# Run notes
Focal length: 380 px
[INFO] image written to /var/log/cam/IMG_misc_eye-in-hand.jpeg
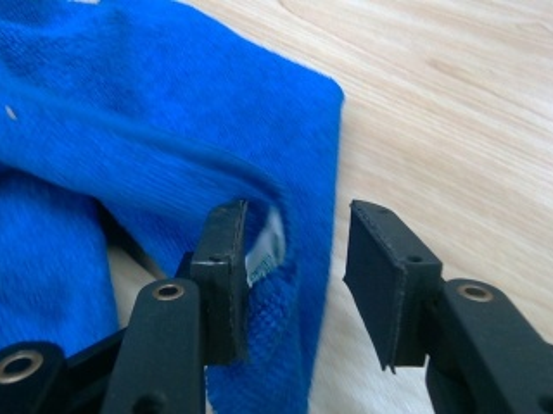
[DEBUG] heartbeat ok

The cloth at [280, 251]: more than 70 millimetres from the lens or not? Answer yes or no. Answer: yes
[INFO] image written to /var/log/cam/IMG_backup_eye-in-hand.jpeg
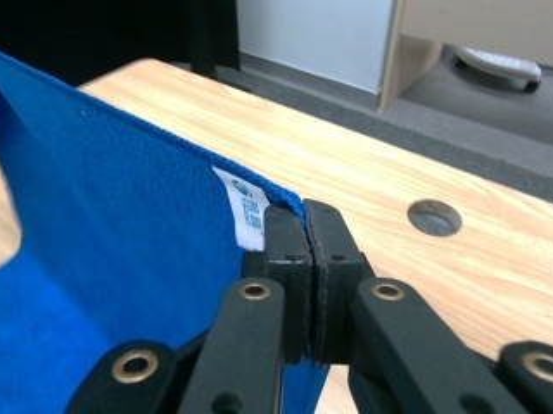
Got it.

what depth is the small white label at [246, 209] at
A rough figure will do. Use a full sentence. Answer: The distance from the camera to the small white label at [246, 209] is 137 millimetres.
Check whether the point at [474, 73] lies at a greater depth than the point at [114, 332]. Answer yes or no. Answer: yes
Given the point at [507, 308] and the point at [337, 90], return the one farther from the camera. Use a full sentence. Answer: Looking at the point at [507, 308] and the point at [337, 90], the one further back is the point at [337, 90].
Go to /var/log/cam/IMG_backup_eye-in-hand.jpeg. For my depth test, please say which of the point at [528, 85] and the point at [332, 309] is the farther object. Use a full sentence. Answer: Of the point at [528, 85] and the point at [332, 309], the one sitting further away is the point at [528, 85].
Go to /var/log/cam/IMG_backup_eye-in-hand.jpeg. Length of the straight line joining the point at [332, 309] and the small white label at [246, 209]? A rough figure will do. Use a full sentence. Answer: The real-world distance between the point at [332, 309] and the small white label at [246, 209] is approximately 66 millimetres.
